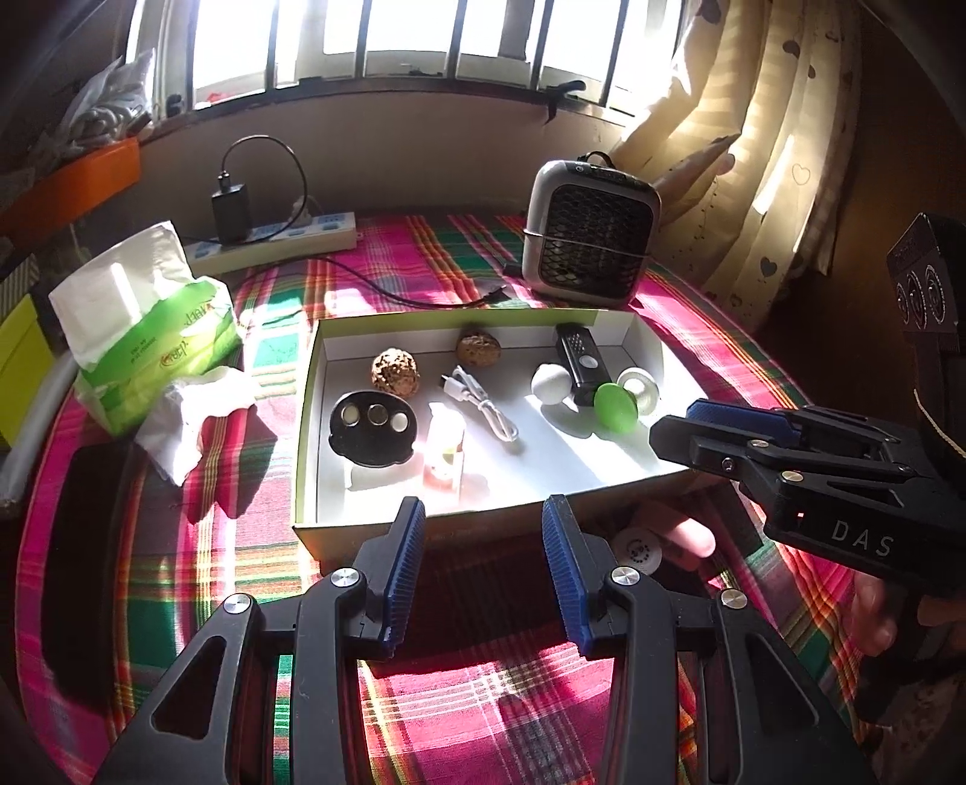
Work out whether the power strip or the white ball is the more distant one. -> power strip
Work out whether the black remote or the black disc is the more distant one. -> black remote
Work out whether the green-and-white spool or the grey mini heater is the more distant one. -> grey mini heater
how wide would u say the white ball is
Give it in cm. Number only. -> 2.6
Can the hand, opened 7 centimeters, get around the black disc? -> yes
